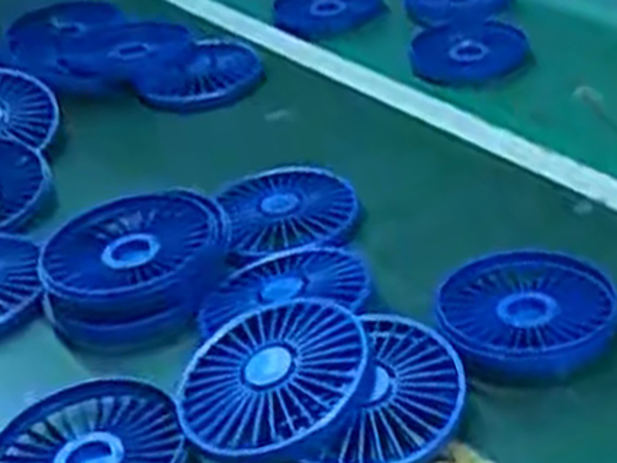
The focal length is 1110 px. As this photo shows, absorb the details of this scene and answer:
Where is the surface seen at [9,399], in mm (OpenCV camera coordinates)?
(-141, 81, 566)

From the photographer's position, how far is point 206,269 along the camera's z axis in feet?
1.939

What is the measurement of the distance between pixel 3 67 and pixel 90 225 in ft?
0.557

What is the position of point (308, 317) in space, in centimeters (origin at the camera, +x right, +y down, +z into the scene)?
(0.1, 3.9, 51.5)

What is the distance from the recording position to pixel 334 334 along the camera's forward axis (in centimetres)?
50.6

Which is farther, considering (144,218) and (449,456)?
(144,218)

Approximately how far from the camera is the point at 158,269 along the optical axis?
22.93 inches

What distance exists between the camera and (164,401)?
20.57 inches

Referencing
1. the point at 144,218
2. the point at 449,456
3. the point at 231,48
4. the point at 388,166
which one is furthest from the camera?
the point at 231,48

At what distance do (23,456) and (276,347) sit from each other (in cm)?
11.9

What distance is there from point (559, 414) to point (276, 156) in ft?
1.026

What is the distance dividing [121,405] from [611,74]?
1.547 ft

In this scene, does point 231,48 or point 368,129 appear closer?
point 368,129

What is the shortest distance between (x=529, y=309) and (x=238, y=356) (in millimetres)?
139

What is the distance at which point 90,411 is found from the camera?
1.763 feet

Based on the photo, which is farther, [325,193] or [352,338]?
[325,193]

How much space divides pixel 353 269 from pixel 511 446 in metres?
0.133

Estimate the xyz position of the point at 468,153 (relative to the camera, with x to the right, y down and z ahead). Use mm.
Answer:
(98, -48, 675)

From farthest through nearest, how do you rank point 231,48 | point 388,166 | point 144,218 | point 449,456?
point 231,48
point 388,166
point 144,218
point 449,456

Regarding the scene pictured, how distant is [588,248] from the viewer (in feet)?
1.886

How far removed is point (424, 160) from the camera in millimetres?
673

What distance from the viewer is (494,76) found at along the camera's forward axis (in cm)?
79.9

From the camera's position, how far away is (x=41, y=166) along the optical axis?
0.691 metres
